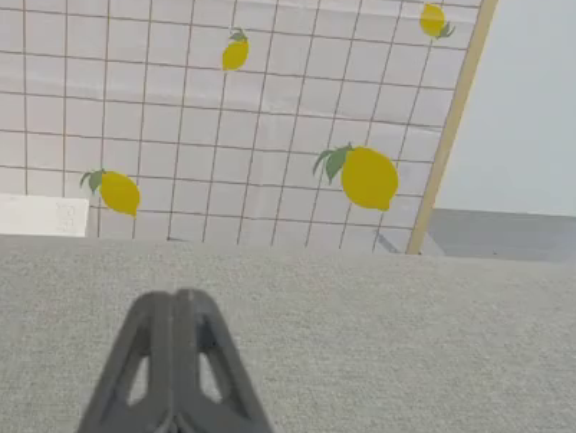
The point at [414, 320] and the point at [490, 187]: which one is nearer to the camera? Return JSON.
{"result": "point at [414, 320]"}

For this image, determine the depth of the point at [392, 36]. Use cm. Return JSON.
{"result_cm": 88.1}

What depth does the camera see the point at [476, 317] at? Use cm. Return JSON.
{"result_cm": 40.3}

